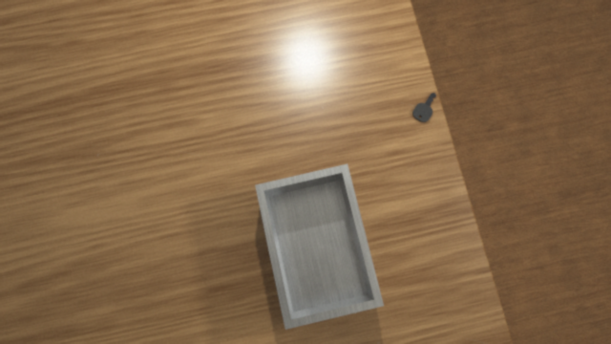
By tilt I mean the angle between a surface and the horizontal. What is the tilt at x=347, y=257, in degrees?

0 deg

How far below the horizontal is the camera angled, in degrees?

79 deg

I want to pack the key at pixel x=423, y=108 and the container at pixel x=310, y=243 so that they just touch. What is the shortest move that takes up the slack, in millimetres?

116 millimetres

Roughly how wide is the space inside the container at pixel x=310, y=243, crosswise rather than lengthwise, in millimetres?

87 millimetres

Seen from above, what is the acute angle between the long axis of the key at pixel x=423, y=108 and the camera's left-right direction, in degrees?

57 deg

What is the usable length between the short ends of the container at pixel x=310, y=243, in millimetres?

136 millimetres

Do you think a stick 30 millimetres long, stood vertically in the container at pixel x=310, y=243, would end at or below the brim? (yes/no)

yes

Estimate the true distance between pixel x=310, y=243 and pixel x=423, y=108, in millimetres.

220 millimetres

